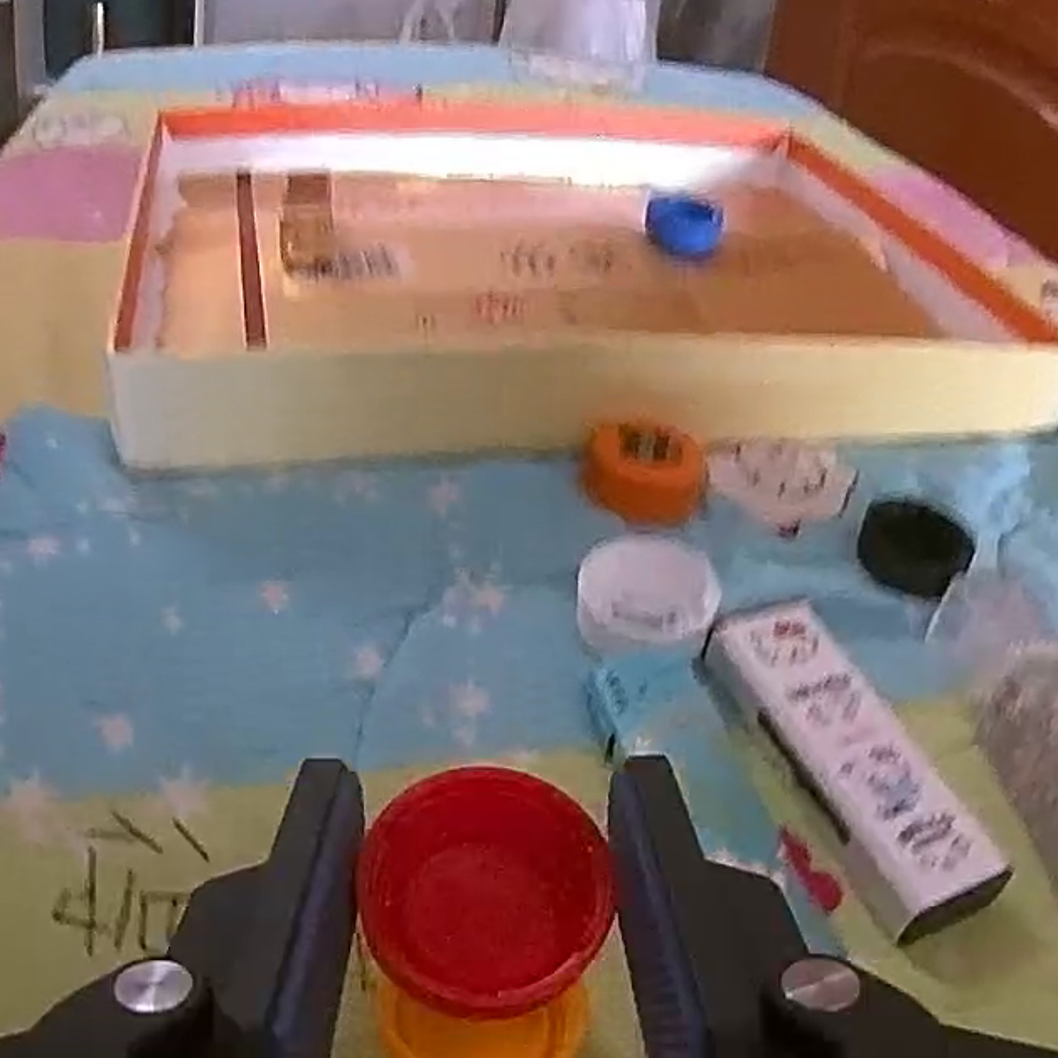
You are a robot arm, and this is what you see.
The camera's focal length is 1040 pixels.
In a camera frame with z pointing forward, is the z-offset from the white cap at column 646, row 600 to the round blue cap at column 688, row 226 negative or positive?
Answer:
positive
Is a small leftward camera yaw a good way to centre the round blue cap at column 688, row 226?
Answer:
no
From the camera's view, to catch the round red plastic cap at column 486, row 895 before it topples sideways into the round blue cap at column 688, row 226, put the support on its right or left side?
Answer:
right
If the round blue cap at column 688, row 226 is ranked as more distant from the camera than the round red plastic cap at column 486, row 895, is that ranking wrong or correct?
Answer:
correct
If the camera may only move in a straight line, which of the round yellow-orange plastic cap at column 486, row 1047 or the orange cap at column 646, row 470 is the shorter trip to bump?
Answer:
the round yellow-orange plastic cap
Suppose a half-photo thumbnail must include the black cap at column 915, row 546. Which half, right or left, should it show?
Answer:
right
